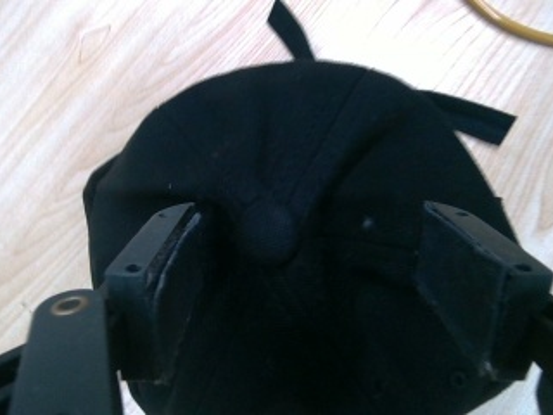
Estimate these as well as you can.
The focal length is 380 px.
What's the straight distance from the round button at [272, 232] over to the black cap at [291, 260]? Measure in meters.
Roughly 0.009 m.

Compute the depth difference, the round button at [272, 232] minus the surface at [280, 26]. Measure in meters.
Roughly -0.129 m.

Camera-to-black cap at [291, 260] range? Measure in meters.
Roughly 0.100 m.

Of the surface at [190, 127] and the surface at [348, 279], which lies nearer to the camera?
The surface at [348, 279].

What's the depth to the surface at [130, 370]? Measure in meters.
Roughly 0.069 m.

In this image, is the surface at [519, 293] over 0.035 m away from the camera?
Yes.

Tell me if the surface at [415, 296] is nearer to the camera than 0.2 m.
Yes.

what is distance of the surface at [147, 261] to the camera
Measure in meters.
Roughly 0.071 m.

